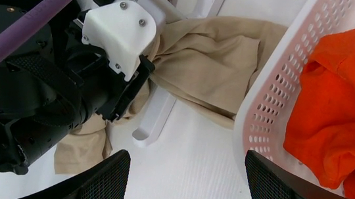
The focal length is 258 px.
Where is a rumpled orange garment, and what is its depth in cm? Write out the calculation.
Position in the image: (332, 129)
Edge pixels: (340, 33), (340, 184)
Span in the image = 184 - 33 = 151 px
Real span ≈ 14.3 cm
Depth = focal length * real span / span in the image = 258 * 14.3 / 151 = 24.4 cm
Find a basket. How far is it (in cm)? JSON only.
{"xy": [273, 96], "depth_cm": 26.9}
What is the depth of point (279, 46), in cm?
24.5
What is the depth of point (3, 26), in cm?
15.2
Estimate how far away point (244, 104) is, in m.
0.25
